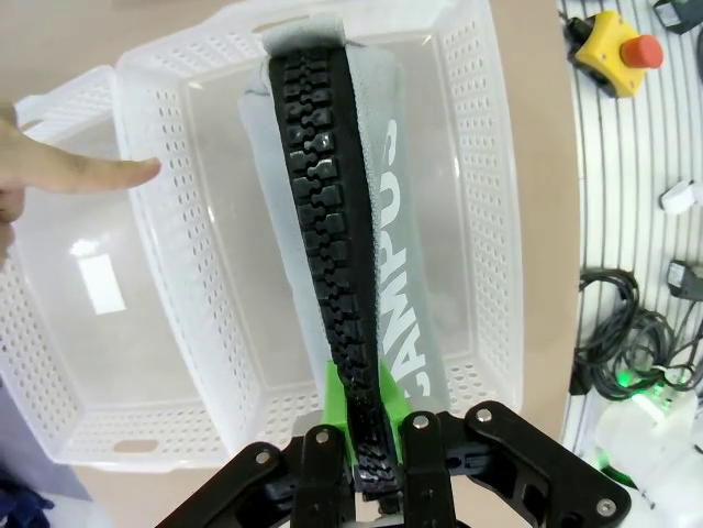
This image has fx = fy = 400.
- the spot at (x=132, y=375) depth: 12.8 in.
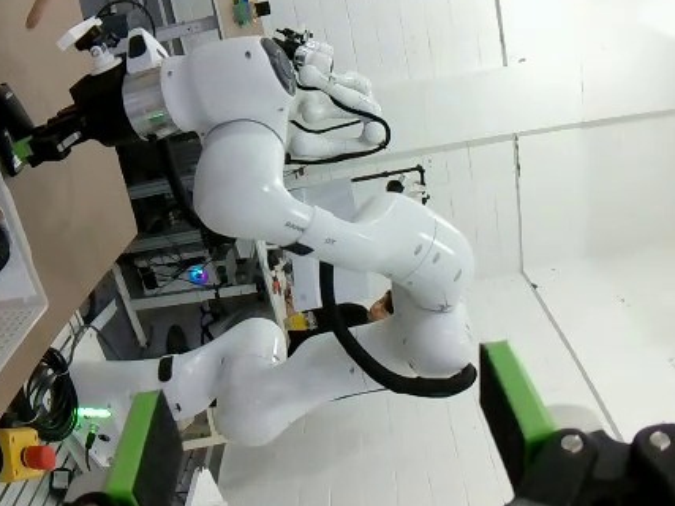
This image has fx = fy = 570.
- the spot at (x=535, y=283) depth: 163.0 in.
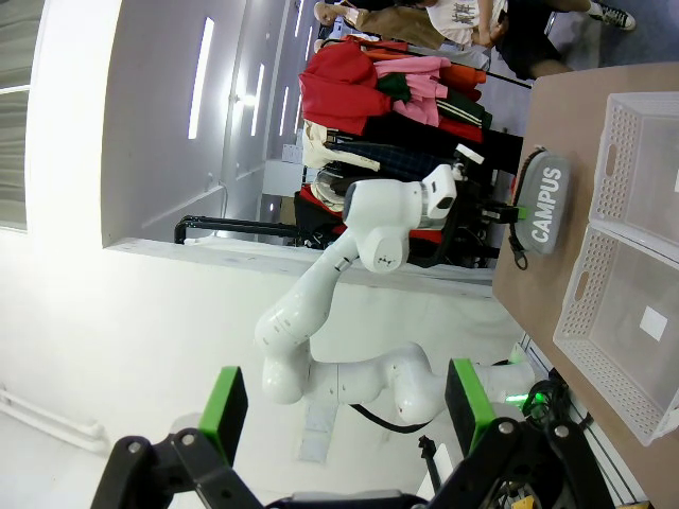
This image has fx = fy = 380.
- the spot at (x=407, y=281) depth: 82.4 in.
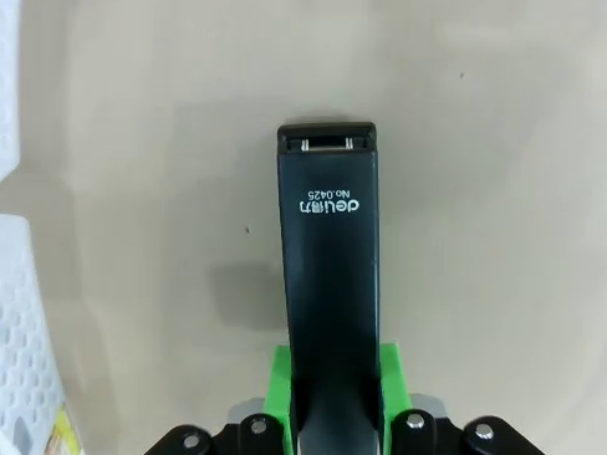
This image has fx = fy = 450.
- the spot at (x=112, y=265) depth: 7.1 in.
